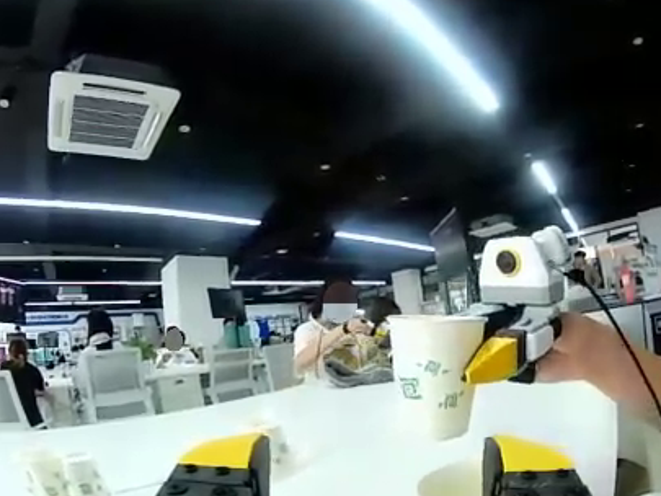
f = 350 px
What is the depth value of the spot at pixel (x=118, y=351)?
6.6 feet
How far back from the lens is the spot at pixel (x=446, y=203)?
15.7 feet
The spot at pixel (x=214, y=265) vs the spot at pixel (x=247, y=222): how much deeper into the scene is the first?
5.0 feet
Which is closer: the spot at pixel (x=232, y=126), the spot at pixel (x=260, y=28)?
The spot at pixel (x=260, y=28)
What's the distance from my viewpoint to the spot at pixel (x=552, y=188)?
14.3 feet
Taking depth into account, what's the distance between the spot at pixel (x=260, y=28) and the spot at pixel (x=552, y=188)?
15.0 feet
